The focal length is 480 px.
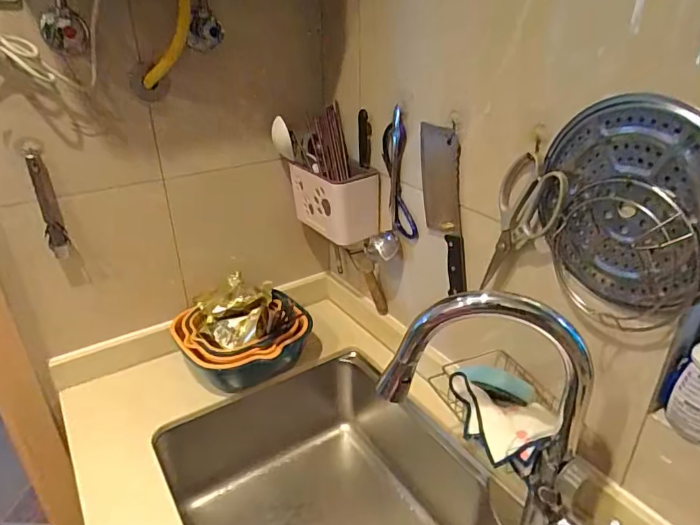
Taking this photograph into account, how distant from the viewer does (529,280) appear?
2.173 feet

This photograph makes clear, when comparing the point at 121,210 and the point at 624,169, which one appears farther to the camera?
the point at 121,210

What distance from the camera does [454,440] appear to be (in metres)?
0.805

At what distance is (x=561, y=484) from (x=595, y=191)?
34.1 centimetres

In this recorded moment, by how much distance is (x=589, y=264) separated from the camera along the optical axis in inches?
23.01

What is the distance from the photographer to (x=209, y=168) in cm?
103.5

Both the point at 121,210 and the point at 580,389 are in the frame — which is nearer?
the point at 580,389

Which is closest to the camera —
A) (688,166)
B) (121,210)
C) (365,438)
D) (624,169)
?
(688,166)

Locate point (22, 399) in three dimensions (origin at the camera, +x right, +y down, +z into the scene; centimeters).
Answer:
(-59.3, 24.7, 88.7)

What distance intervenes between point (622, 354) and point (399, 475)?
52.8 cm

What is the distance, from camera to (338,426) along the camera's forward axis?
1.051 m

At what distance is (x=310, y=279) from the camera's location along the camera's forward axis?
3.784 feet

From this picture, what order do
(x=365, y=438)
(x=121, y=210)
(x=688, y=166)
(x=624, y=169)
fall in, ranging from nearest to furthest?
(x=688, y=166) < (x=624, y=169) < (x=121, y=210) < (x=365, y=438)

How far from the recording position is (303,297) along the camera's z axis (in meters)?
1.143

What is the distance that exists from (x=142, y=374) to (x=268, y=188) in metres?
0.455

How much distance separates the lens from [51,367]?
90.2 cm

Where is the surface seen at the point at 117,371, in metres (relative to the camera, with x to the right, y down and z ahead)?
(-0.453, 0.212, 0.953)

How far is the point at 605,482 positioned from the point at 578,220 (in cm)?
35.4

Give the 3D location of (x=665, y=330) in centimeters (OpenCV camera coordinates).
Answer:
(34.7, 7.5, 52.5)

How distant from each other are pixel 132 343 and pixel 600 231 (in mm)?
847

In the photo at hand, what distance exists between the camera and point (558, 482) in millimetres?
560

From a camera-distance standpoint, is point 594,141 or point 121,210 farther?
point 121,210

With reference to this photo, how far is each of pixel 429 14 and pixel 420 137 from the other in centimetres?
28.0
